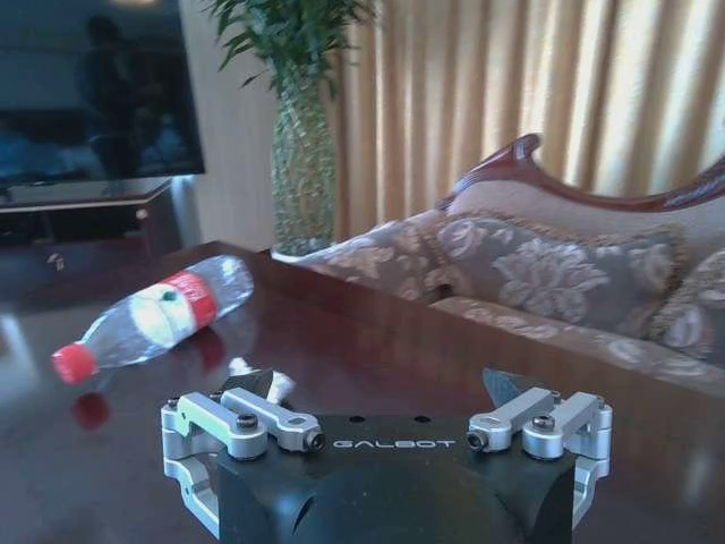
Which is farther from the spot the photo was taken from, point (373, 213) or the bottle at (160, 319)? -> point (373, 213)
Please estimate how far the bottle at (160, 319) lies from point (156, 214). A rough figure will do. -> 209 centimeters
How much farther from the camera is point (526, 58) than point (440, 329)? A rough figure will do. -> 150 centimeters
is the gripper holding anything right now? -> no, it's empty
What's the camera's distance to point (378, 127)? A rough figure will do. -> 252 centimeters
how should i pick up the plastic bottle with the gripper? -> close the jaws gently around the middle of its body, since the thin plastic could crumple.
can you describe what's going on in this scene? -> it looks like a living room with a shiny dark wood table, and a clear plastic bottle with a red cap is lying on its side on it. behind the table there's an ornate sofa with floral cushions, gold curtains and a tall leafy plant, with a big dark screen on the left. a gripper marked galbot is in the foreground.
